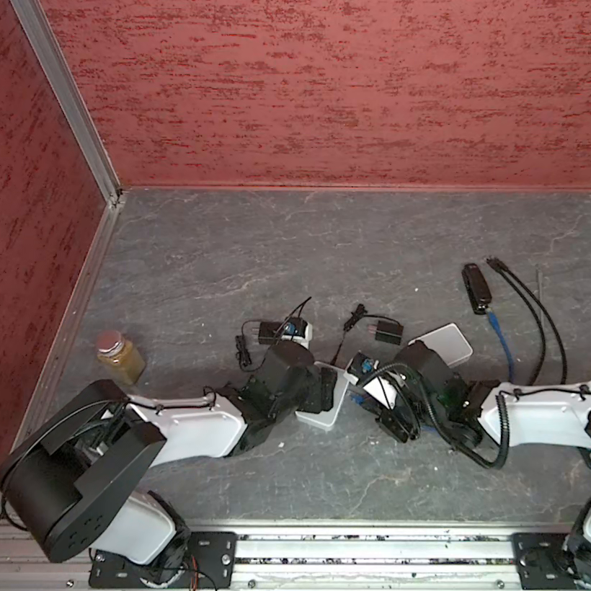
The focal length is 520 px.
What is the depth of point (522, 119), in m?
1.119
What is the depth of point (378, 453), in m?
0.858
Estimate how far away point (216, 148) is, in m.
1.180
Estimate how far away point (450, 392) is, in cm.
71.6
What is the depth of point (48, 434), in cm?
44.3
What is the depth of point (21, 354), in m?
0.931
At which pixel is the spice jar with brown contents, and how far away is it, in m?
(122, 357), 0.866 m
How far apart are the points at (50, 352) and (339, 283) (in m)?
0.582
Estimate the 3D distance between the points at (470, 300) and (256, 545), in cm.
57.4
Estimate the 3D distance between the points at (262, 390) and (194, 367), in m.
0.286
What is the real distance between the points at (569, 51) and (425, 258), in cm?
48.9
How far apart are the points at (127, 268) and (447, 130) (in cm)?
74.5
